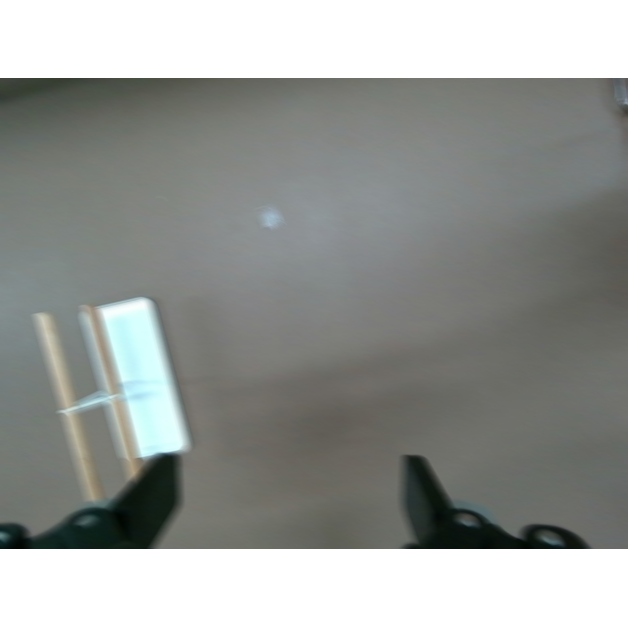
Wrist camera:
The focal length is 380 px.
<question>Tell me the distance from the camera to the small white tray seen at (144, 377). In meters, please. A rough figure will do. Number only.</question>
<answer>0.57</answer>
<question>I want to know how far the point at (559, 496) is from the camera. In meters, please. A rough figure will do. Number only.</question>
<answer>0.57</answer>
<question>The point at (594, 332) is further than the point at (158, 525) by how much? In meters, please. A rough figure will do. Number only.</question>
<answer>0.41</answer>
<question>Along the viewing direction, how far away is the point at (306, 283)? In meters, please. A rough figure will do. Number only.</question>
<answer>0.55</answer>
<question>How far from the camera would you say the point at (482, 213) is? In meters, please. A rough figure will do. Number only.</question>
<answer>0.53</answer>
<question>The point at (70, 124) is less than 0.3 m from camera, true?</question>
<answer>nope</answer>
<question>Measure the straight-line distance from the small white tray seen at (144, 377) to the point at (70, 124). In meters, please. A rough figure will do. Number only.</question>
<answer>0.38</answer>
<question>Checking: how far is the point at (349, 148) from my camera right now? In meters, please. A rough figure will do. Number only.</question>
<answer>0.53</answer>
